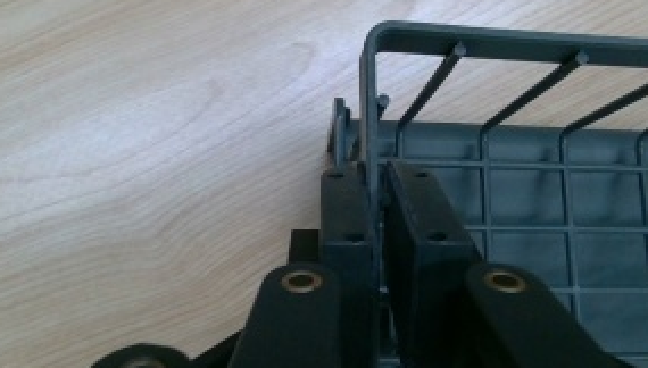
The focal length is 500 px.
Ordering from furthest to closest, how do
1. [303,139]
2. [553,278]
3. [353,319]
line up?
[303,139], [553,278], [353,319]

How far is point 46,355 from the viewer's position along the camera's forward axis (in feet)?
0.586

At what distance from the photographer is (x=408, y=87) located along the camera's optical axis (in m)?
0.210

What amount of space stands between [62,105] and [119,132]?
0.083ft

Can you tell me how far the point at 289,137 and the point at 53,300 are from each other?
0.108 meters

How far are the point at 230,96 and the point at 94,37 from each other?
0.202 feet

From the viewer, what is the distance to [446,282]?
0.251ft

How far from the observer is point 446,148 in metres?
0.183

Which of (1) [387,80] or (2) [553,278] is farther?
(1) [387,80]

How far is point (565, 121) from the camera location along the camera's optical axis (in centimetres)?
21.3

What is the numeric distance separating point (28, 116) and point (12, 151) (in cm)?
1.5

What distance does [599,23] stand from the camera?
8.76 inches

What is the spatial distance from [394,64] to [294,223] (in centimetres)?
8.1

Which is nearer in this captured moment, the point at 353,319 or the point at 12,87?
the point at 353,319

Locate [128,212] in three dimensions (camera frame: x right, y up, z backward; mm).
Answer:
(-75, -11, -191)

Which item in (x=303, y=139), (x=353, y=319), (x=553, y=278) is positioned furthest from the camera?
(x=303, y=139)

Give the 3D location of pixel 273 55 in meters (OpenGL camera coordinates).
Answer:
(-0.021, 0.054, -0.207)

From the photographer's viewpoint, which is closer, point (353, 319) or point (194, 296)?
point (353, 319)

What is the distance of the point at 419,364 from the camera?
0.267 ft

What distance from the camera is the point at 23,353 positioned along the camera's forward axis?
0.178 metres

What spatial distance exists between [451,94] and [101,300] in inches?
6.39

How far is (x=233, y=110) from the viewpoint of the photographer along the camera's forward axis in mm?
202

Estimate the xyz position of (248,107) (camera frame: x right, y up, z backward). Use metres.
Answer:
(-0.031, 0.031, -0.202)
